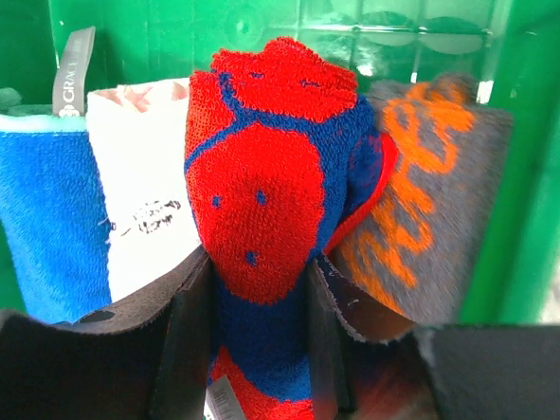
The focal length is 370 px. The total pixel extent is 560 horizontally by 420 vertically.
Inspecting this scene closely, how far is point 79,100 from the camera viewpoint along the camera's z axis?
0.16 meters

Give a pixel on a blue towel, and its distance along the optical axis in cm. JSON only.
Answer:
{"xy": [43, 212], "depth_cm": 15.6}

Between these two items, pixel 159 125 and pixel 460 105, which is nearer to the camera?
pixel 460 105

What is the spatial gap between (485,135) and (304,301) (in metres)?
0.07

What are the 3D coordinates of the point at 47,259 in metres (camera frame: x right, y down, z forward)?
(-0.103, 0.022, 0.163)

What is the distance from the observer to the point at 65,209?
0.514 ft

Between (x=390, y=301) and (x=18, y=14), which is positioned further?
(x=18, y=14)

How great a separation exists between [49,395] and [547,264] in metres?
0.12

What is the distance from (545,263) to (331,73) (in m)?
0.08

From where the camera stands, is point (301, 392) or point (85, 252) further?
point (85, 252)

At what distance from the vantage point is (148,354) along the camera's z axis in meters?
0.06

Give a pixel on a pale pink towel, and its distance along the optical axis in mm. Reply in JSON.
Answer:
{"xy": [142, 193], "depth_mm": 147}

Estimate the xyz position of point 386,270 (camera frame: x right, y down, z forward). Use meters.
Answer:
(0.037, 0.021, 0.130)

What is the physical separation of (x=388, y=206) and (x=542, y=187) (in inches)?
1.71

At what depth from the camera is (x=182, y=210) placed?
0.14m

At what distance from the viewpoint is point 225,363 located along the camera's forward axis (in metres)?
0.13

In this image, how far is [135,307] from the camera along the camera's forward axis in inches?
3.17

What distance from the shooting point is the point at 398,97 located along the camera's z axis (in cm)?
11.9

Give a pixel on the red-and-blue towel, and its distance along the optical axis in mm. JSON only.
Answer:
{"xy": [261, 174], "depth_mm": 107}

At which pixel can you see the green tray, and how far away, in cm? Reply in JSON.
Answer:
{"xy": [261, 13], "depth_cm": 16.5}

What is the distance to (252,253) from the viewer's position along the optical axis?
113 millimetres
